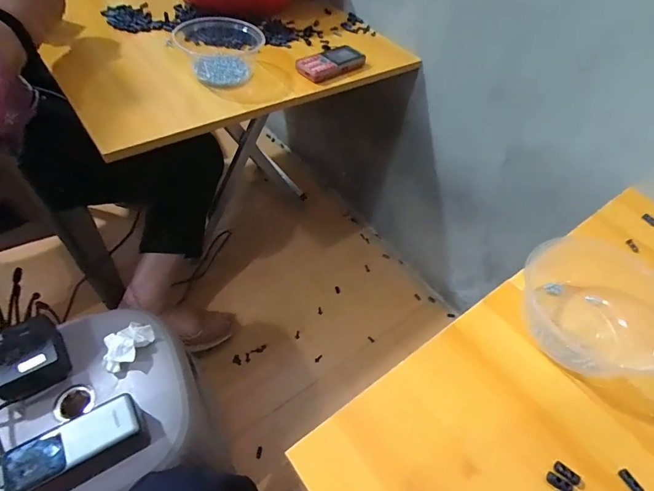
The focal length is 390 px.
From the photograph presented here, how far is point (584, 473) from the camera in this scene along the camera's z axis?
12.14 inches

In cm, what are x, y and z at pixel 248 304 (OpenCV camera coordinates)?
(-18.6, 13.8, 92.2)

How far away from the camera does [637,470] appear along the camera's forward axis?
0.313m

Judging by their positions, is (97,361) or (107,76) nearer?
(97,361)

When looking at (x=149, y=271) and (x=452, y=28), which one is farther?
(x=149, y=271)

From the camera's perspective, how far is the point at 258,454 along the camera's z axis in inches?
28.22

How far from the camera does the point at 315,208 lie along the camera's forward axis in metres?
1.155

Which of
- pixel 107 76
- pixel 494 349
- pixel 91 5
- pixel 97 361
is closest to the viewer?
pixel 494 349

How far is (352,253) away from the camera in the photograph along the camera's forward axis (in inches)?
41.93

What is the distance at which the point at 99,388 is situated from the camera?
0.485 meters

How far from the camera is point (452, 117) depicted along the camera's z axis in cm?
75.2

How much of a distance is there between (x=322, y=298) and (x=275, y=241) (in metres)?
0.215

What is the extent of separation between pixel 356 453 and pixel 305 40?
0.700m

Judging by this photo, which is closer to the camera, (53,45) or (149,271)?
(53,45)

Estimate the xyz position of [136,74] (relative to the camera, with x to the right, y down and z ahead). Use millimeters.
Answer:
(-324, -290, 664)

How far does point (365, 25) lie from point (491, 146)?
1.162 feet

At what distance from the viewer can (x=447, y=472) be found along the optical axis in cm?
29.7

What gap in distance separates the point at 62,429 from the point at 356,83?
658 millimetres

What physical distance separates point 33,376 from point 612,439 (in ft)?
1.950

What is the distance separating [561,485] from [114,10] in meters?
0.969

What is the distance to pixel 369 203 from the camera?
1.121 meters

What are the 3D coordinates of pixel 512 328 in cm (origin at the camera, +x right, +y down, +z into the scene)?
(18.1, 8.1, 38.2)

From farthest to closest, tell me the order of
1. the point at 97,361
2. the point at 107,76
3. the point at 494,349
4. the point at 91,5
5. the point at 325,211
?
the point at 325,211 → the point at 91,5 → the point at 107,76 → the point at 97,361 → the point at 494,349
